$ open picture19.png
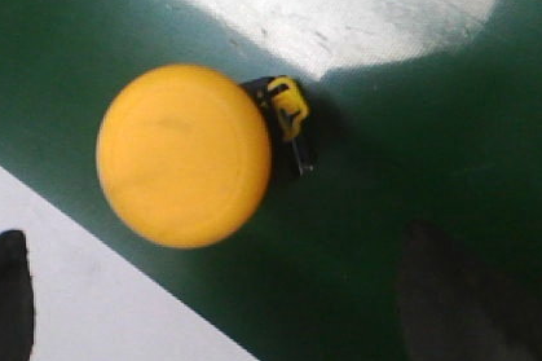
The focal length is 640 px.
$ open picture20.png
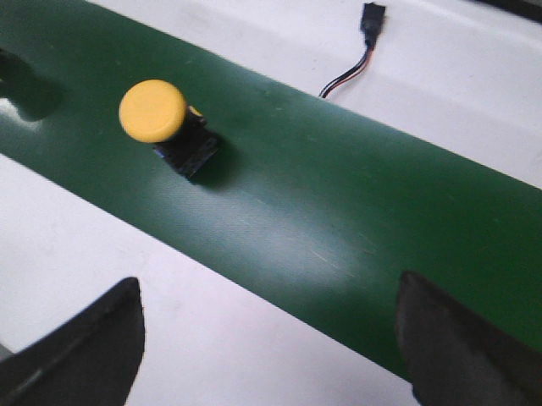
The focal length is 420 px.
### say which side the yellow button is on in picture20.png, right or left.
left

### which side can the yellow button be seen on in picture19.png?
left

